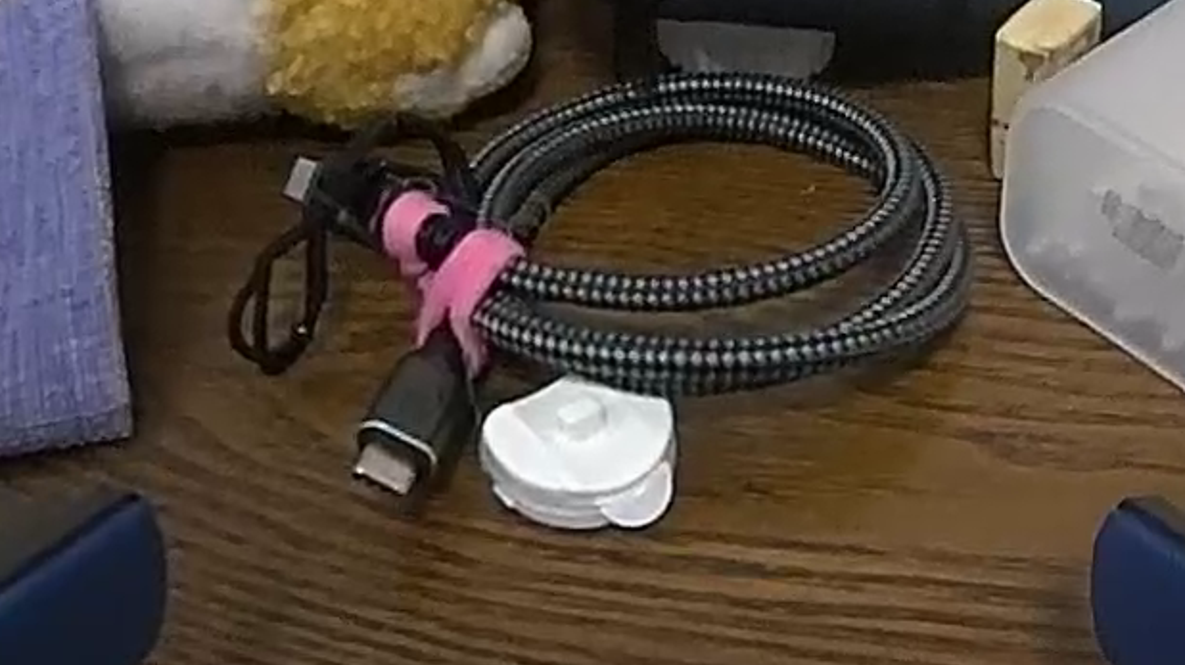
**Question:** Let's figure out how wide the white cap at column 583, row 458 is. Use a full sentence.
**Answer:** For the white cap at column 583, row 458, the width is 28mm.

